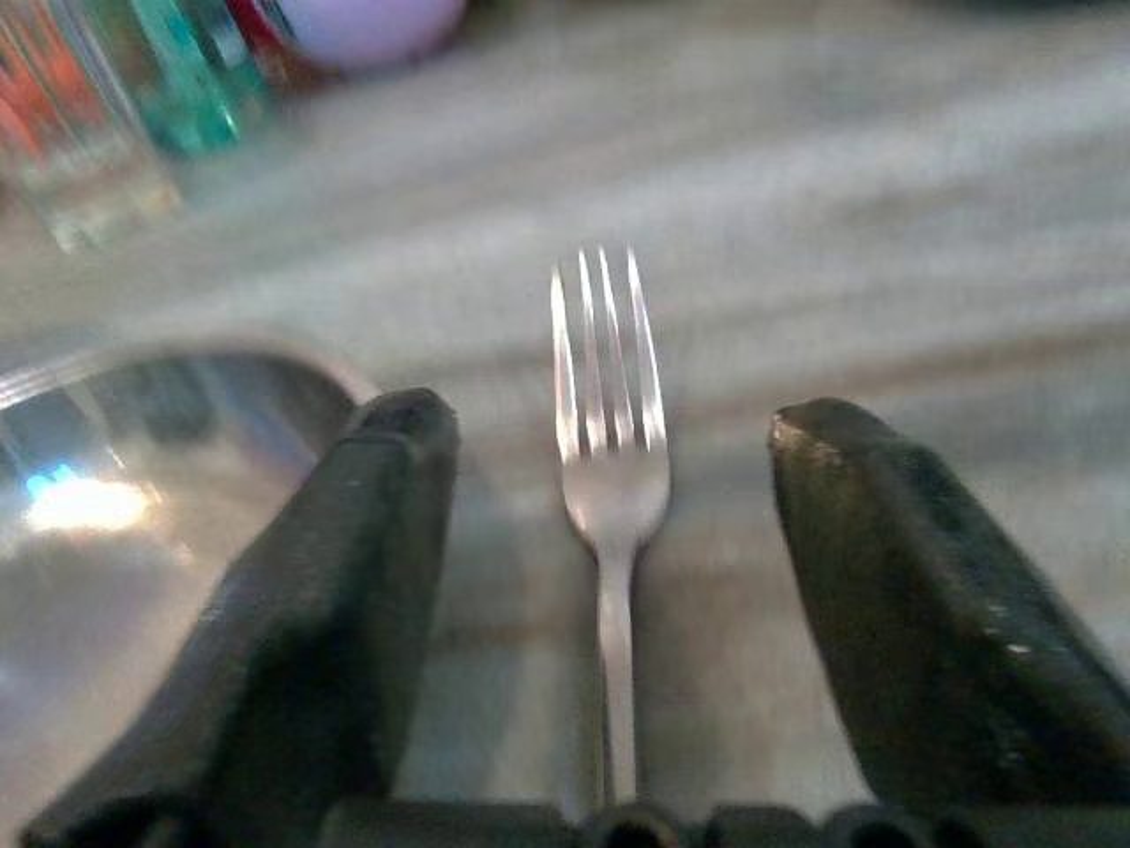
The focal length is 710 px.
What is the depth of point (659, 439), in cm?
15.6
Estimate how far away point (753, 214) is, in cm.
22.1
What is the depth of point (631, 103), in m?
0.32
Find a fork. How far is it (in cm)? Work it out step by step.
Pixel: (613, 469)
Opposite edges: (575, 529), (661, 520)
Apparent size = sqrt((661 - 575)^2 + (529 - 520)^2) = 86 px
Actual size: about 1.7 cm
Depth = focal length * actual size / apparent size = 710 * 1.7 / 86 = 14.0 cm
